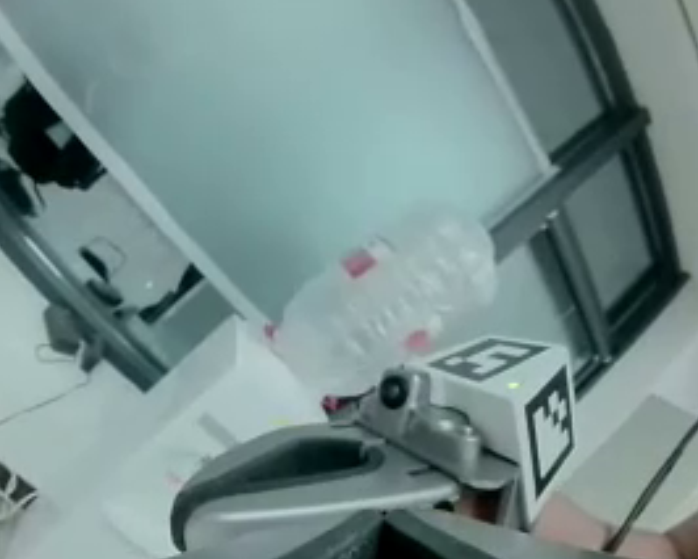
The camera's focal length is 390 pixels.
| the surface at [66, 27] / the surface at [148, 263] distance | 84.0 cm. |
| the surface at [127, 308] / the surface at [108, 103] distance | 71.8 cm. |
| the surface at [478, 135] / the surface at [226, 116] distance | 83.6 cm. |
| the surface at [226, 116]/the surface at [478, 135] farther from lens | The surface at [478, 135]. |
